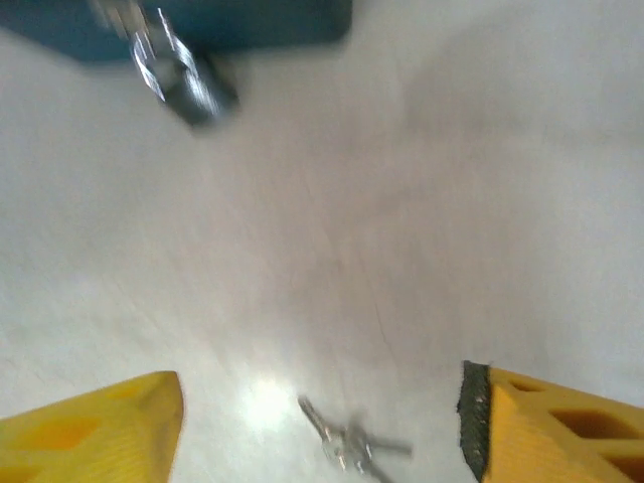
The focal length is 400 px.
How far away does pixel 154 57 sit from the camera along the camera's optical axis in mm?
183

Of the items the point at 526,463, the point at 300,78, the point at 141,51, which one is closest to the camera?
the point at 526,463

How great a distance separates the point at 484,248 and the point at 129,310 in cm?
20.7

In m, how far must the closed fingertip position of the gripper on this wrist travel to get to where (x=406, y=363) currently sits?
0.123

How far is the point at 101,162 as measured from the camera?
0.784 feet

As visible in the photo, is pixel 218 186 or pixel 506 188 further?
pixel 218 186

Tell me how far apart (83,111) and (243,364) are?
0.181m

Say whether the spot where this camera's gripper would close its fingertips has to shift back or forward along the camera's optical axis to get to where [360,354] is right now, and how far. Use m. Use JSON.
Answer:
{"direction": "forward", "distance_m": 0.117}

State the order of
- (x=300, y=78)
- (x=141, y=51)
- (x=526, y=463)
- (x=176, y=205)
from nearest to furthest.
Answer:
(x=526, y=463)
(x=141, y=51)
(x=300, y=78)
(x=176, y=205)

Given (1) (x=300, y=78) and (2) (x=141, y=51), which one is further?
(1) (x=300, y=78)

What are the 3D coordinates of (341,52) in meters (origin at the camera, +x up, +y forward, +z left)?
(0.097, 0.200, -0.012)

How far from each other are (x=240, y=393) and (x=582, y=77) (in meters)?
0.236

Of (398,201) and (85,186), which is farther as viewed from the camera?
(85,186)

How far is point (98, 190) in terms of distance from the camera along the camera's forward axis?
0.241 meters

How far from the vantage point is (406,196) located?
19.8 centimetres

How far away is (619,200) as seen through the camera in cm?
17.6

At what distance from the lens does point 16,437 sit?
0.208 feet

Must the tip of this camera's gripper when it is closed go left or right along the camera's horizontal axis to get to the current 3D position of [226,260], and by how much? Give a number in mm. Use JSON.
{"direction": "left", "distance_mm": 53}

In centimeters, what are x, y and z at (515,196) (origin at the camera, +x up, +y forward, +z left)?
(2.2, 18.6, -9.4)

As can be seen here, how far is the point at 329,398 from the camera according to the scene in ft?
0.709

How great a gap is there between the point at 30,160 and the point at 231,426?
21.0 centimetres

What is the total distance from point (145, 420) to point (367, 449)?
0.170 meters

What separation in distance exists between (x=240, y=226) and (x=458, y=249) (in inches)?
4.55

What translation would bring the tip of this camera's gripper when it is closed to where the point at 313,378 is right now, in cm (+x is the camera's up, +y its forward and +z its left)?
(-4.0, 12.5, 0.4)

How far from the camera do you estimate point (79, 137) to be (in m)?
0.241

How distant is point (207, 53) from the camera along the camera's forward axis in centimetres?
20.6

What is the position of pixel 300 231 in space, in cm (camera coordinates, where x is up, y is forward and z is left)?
(0.6, 21.2, 0.9)
